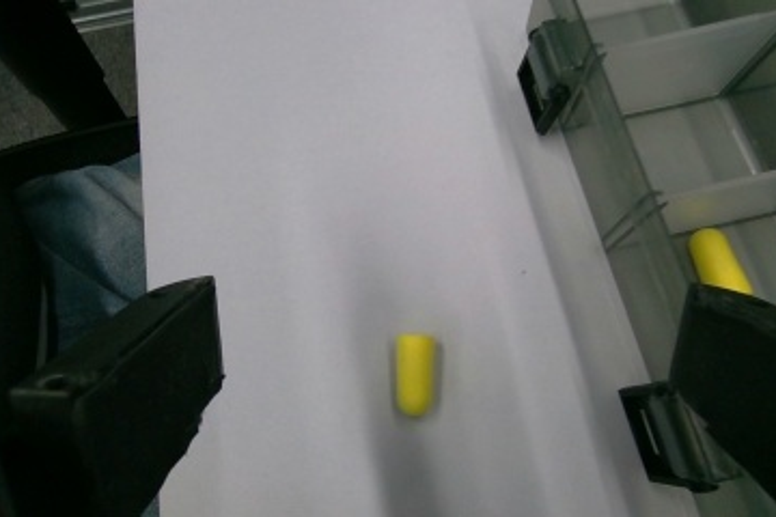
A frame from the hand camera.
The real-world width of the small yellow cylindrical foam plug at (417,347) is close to 12 millimetres.
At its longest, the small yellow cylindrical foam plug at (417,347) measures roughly 25 millimetres.
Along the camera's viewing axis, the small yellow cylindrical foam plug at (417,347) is 145 millimetres out.
